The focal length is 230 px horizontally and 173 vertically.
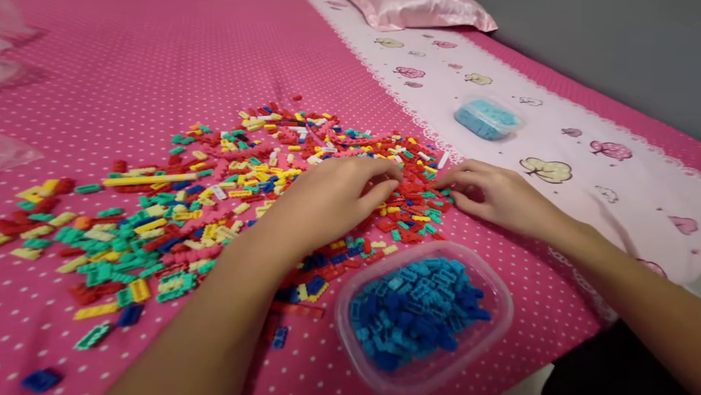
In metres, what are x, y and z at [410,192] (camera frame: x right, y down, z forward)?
(0.074, -0.008, 0.282)

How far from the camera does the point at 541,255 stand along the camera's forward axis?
0.248m

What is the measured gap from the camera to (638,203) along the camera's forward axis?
305 millimetres

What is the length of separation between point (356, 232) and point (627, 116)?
28.81 inches

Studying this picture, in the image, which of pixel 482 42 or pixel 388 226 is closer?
pixel 388 226

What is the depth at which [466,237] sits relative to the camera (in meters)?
0.250

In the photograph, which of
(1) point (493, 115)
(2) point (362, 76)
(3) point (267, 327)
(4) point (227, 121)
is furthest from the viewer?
(2) point (362, 76)

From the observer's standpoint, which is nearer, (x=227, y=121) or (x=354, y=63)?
(x=227, y=121)

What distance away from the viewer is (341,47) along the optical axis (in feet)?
1.724

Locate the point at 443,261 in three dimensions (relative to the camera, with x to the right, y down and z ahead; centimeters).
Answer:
(8.2, 7.4, 20.8)

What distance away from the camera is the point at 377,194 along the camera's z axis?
0.202 m

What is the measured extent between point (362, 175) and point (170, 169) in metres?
0.216

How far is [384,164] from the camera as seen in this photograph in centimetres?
20.4

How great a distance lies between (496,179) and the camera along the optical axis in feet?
0.725

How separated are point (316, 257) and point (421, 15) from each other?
97.4 centimetres

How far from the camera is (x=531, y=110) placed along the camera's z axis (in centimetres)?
45.1

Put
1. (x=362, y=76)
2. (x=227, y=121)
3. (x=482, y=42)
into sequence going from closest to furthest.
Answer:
(x=227, y=121)
(x=362, y=76)
(x=482, y=42)

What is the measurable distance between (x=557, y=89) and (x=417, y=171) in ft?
1.969

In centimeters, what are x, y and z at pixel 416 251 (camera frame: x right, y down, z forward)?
(5.5, 5.8, 19.8)

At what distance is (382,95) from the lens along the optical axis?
16.11 inches

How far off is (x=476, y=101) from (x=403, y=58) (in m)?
0.313

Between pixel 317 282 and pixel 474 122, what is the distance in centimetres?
39.8

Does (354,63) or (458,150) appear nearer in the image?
(458,150)
